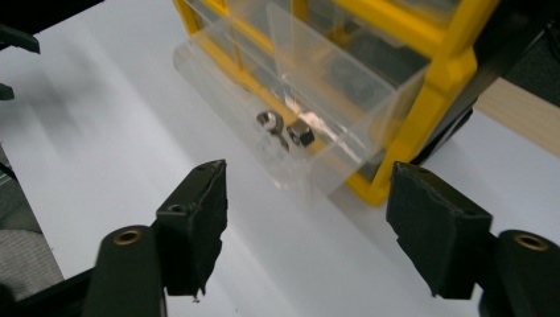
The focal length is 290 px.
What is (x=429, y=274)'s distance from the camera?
7.6cm

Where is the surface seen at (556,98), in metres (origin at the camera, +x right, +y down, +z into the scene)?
(1.063, -0.230, 1.096)

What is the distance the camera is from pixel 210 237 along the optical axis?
0.081 meters

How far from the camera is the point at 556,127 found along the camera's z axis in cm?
34.3

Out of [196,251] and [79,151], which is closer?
[196,251]

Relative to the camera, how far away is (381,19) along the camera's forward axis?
6.41 inches

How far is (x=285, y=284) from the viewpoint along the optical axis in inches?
11.42

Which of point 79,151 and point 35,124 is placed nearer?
point 79,151

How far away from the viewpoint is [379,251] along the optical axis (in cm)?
29.8

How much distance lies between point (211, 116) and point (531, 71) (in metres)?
1.387

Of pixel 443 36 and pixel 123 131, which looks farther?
pixel 123 131

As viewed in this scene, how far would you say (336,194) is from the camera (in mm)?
331

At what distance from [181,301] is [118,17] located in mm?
522

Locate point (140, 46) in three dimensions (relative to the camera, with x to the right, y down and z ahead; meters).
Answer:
(-0.238, -0.191, 0.490)

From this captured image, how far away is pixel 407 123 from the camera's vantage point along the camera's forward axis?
0.202m

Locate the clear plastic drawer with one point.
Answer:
[291, 119]

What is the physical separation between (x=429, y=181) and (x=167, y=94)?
0.421m
